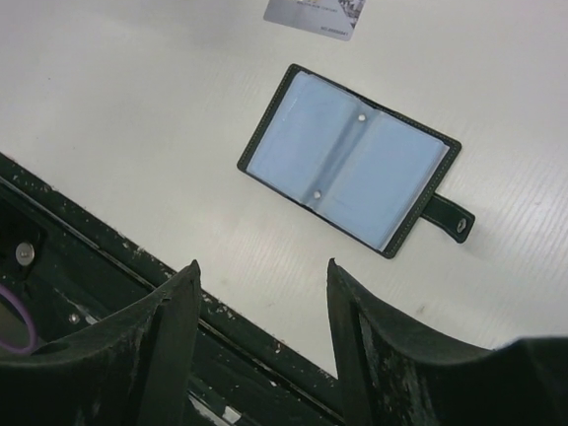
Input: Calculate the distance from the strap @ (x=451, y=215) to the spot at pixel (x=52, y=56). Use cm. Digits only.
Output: 46.0
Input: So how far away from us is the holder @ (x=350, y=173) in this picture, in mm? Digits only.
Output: 314
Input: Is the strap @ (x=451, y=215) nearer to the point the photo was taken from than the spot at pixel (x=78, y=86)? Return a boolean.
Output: true
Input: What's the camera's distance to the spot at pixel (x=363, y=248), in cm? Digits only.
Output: 31.7
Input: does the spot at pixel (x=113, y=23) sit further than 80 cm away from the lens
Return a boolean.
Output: false
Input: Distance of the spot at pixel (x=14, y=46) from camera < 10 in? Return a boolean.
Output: false
